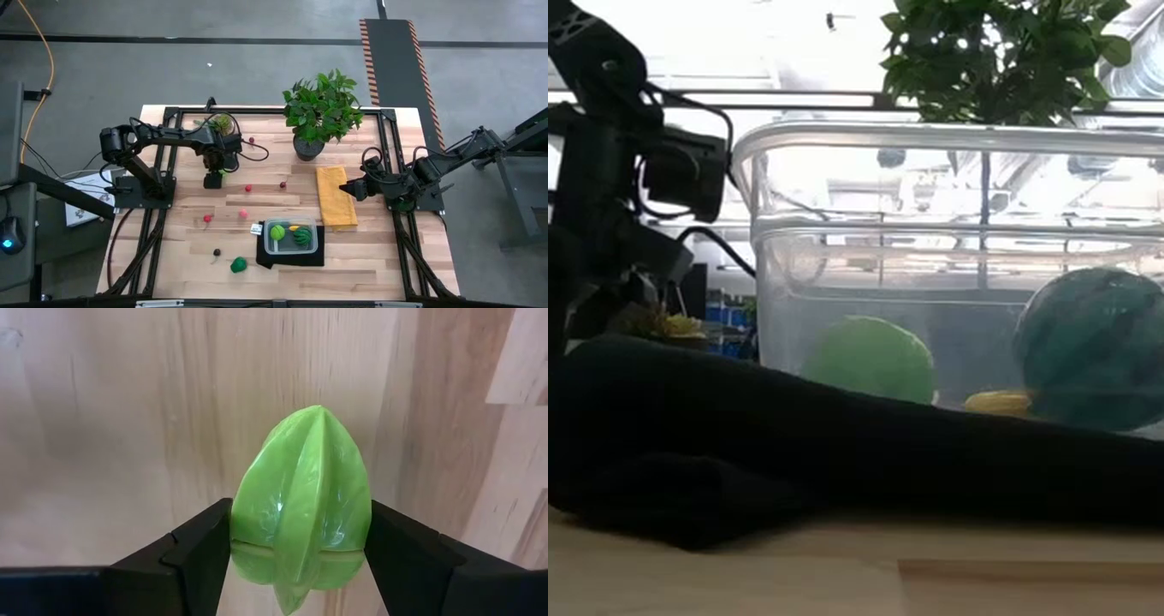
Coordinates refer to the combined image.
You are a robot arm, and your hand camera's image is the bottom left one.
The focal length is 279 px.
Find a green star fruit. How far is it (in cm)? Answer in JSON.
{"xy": [301, 504], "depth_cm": 8.5}
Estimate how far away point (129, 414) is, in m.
0.110
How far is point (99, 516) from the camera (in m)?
0.127
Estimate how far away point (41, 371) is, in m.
0.102
